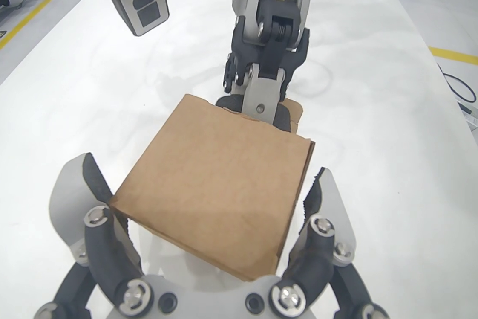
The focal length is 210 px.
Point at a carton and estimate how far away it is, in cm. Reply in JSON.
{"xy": [218, 183], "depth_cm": 10.2}
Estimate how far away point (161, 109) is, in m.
0.229
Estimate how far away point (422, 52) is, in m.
0.286
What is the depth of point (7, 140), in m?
0.210
